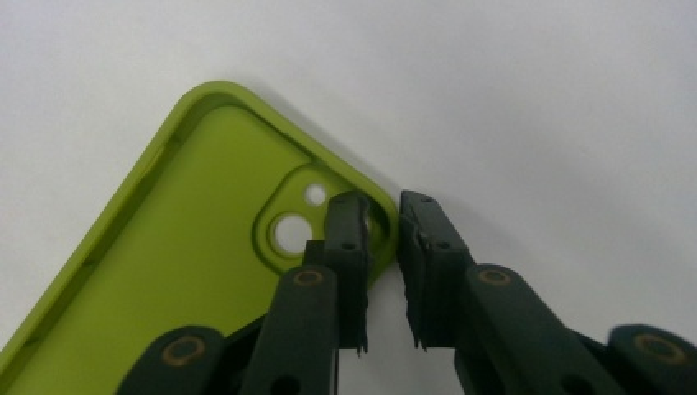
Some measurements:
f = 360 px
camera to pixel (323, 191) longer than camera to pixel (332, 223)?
Yep
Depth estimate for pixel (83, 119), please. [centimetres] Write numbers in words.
Eleven centimetres
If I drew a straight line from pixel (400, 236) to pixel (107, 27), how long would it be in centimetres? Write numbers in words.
Eleven centimetres
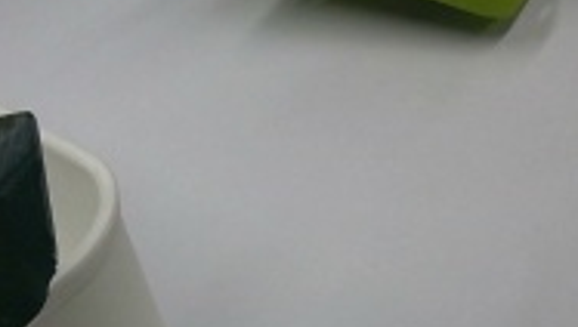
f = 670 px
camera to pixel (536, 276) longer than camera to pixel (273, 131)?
Nope
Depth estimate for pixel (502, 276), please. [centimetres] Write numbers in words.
Twenty centimetres
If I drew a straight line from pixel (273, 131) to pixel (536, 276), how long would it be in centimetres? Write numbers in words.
Twelve centimetres
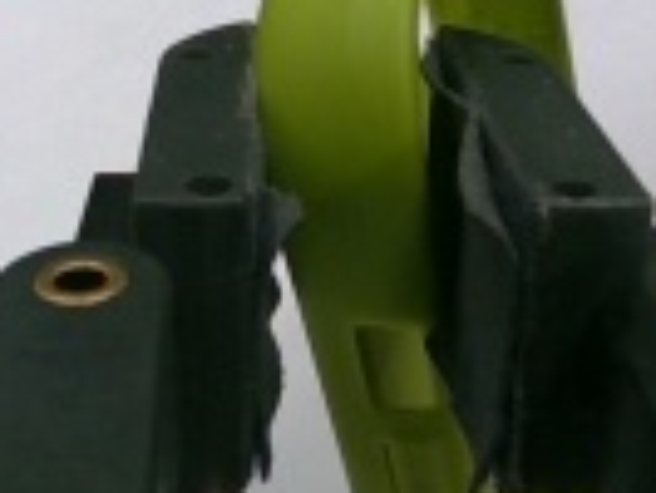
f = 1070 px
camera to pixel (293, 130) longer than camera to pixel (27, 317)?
Yep
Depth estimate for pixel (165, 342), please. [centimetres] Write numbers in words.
Seven centimetres
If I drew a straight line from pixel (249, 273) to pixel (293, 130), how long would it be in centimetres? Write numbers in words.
Two centimetres
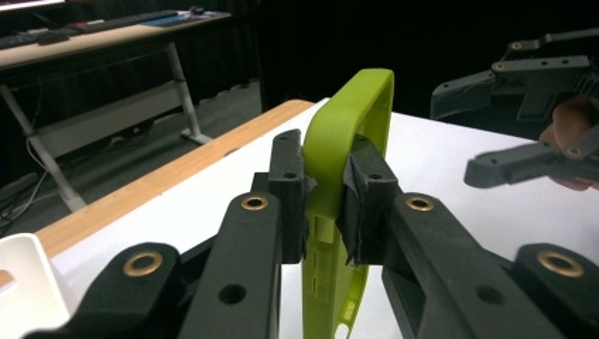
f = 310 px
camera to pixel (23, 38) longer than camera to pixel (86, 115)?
Nope
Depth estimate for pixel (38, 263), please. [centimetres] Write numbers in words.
Twenty-four centimetres
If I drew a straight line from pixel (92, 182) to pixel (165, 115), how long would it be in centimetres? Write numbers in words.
Eighty-one centimetres
